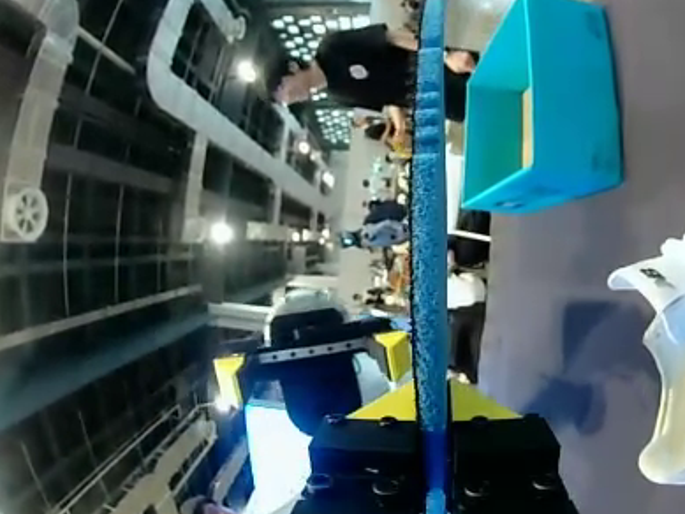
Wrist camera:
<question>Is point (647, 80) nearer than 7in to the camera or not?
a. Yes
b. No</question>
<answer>b. No</answer>
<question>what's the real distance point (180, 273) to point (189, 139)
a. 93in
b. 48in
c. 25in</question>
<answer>a. 93in</answer>
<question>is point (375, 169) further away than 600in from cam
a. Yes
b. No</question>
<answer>b. No</answer>
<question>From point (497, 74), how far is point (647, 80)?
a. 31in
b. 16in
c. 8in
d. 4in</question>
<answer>b. 16in</answer>
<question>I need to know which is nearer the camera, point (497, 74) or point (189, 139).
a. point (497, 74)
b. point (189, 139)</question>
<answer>a. point (497, 74)</answer>
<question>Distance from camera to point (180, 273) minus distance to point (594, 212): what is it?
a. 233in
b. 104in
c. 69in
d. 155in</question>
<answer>a. 233in</answer>
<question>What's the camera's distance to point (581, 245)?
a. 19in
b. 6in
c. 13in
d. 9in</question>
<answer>a. 19in</answer>
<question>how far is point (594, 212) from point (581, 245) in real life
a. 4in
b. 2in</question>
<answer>b. 2in</answer>
